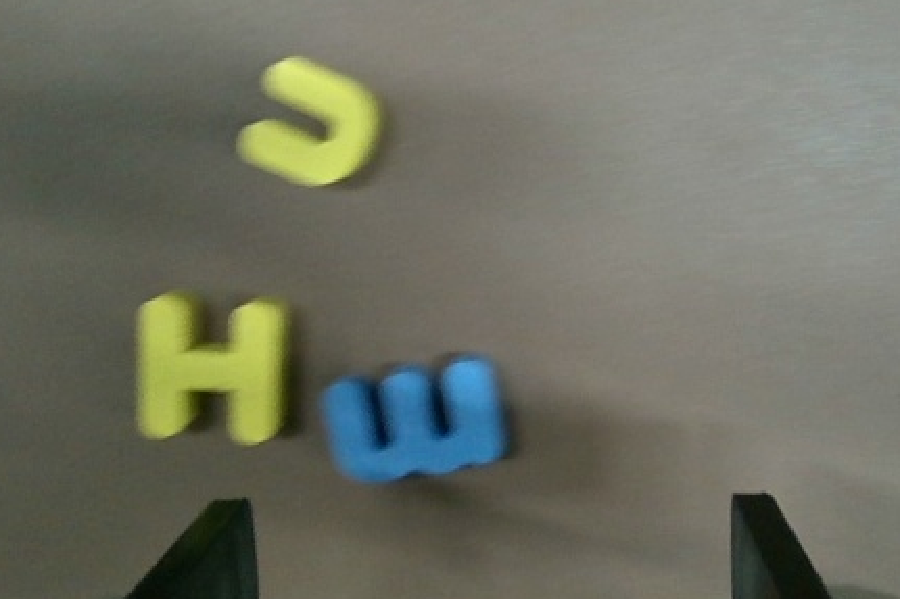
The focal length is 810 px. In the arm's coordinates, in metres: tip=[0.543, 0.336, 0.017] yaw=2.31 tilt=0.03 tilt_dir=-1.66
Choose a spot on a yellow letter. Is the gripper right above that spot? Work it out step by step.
Yellow letter: at (178, 366)
Going straight down, the gripper lands at: (502, 462)
Error right in the picture ≈ -0.071 m
Error up in the picture ≈ 0.025 m
Picture right, in the arm's axes = (cos(yaw), sin(yaw)) = (cos(2.31), sin(2.31)) = (-0.674, 0.739)
Picture up, in the arm's axes = (-sin(yaw), cos(yaw)) = (-0.739, -0.674)
Move = error right × picture right + error up × picture up = -0.071 × (-0.674, 0.739) + 0.025 × (-0.739, -0.674) = (0.029, -0.069) m
Goal = tip + move = (0.543, 0.336) + (0.029, -0.069) = (0.572, 0.267) m
Length of the move = √(0.029² + (-0.069)²) = 0.075 m
Lined up (within 0.02 m)? 0.075 ≥ 0.02, so no
